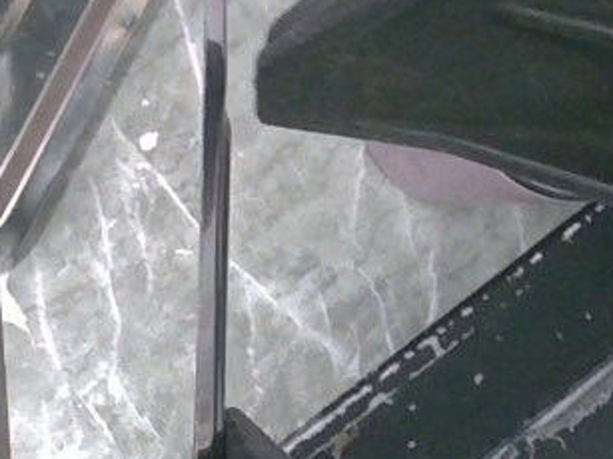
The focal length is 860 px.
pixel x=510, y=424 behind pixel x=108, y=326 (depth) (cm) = 6
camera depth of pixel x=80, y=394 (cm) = 33
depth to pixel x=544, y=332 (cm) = 40
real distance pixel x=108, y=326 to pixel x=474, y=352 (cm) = 16
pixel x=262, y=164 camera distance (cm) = 36
